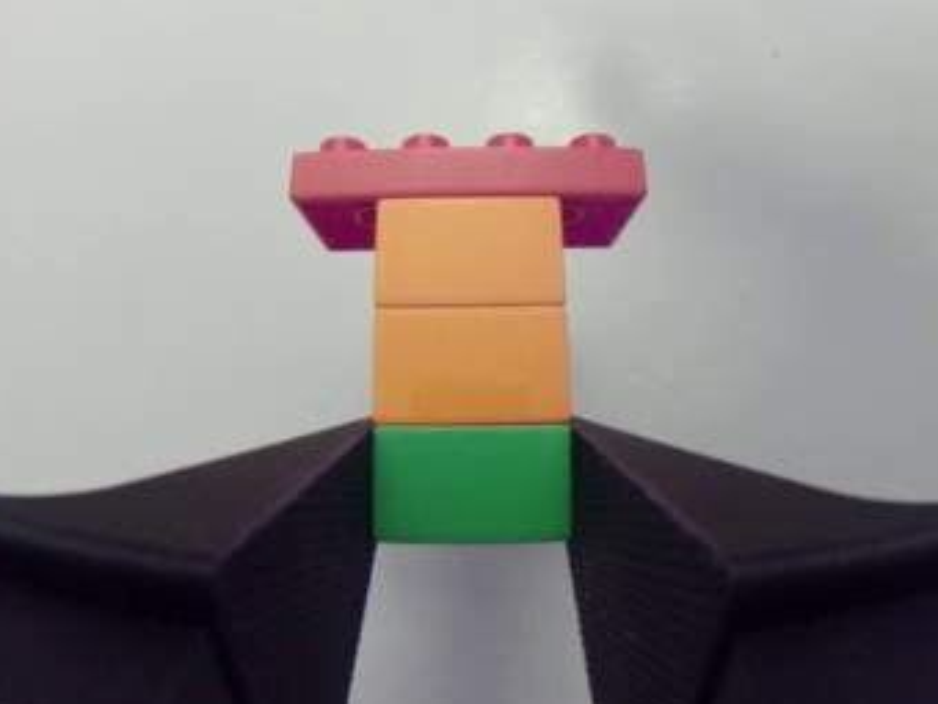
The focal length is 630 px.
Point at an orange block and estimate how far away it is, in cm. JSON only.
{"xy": [470, 363], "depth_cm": 10.3}
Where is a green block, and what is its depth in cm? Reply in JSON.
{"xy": [470, 478], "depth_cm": 9.7}
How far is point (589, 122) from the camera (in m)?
0.22
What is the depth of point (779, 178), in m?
0.20
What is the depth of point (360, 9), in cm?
25.0
